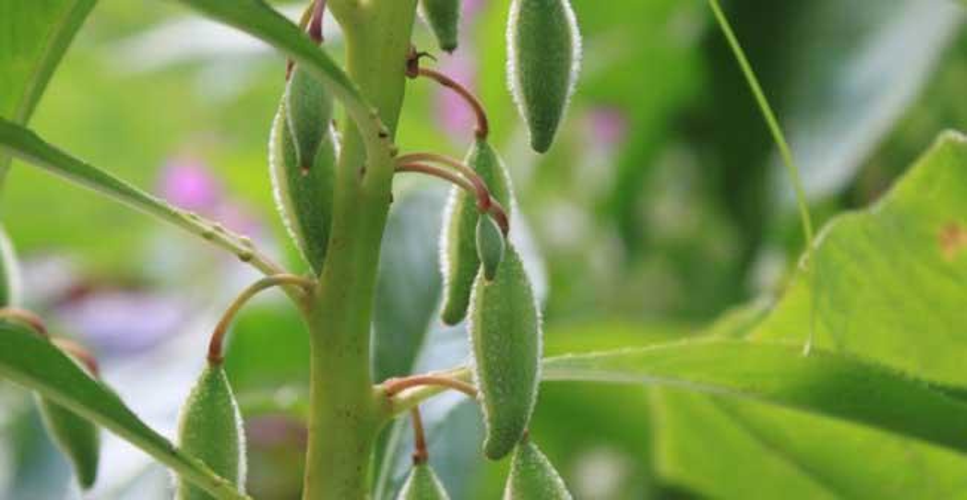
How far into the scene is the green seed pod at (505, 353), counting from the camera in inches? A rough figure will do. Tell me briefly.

Maybe 10 in.

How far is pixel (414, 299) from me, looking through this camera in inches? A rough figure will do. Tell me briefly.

Maybe 13 in.

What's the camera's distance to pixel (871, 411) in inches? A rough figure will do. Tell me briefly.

Around 11 in.

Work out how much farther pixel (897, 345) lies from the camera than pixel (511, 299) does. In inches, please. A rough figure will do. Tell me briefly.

2 in farther.

